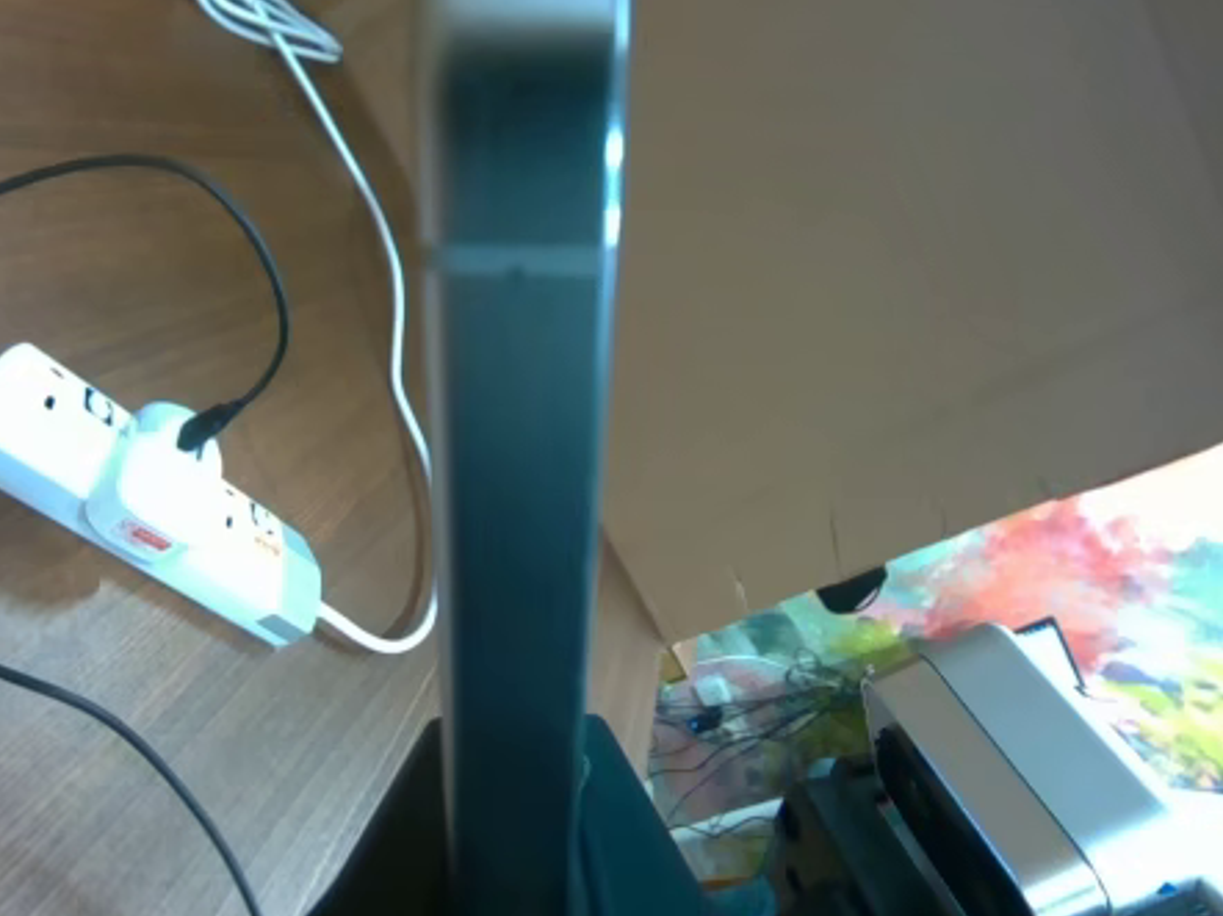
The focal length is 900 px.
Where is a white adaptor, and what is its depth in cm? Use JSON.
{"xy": [81, 458], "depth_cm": 39.1}
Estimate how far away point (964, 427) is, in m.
0.89
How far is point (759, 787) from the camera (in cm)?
265.2
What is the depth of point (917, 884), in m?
0.16
